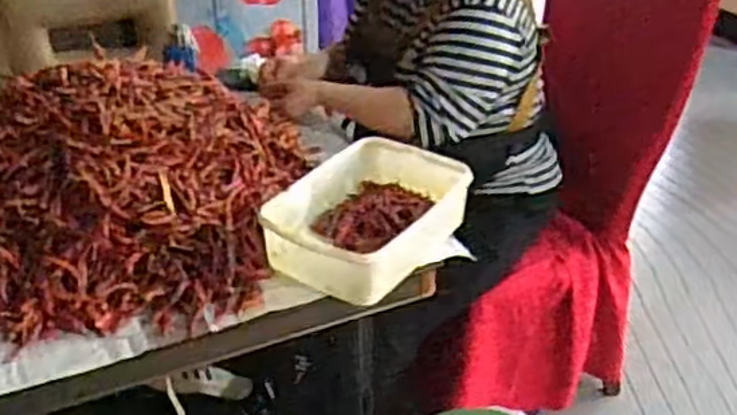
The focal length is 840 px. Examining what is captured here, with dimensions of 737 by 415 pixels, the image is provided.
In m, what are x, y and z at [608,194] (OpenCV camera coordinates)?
(0.499, -0.028, 1.750)

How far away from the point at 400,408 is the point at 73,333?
652 millimetres

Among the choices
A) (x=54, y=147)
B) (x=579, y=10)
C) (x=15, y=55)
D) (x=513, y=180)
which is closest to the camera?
(x=54, y=147)

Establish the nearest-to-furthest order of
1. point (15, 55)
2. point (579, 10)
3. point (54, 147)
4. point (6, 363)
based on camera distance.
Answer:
point (6, 363)
point (54, 147)
point (579, 10)
point (15, 55)

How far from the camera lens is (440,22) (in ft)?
4.461

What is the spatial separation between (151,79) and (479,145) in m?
0.548

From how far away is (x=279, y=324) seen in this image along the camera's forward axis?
3.550ft

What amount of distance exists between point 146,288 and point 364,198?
355 mm

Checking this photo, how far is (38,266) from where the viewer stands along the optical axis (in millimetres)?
1048

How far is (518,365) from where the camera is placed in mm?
1652

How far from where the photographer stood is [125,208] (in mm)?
1075

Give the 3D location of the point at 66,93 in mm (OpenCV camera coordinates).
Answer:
(-418, -158, 1147)

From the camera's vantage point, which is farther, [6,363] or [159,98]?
[159,98]

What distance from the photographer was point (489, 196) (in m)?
1.464

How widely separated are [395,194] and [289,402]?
470 millimetres

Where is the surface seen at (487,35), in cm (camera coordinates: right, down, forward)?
(19.4, -27.9, 136.0)

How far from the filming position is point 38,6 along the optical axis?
1.895 meters

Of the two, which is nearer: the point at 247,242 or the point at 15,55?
the point at 247,242

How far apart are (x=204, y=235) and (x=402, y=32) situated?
1.906 ft

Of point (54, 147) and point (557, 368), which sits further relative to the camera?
point (557, 368)

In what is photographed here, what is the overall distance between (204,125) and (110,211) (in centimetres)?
19.3

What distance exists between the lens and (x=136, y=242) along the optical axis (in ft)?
3.549

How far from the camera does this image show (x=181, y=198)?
3.620 feet
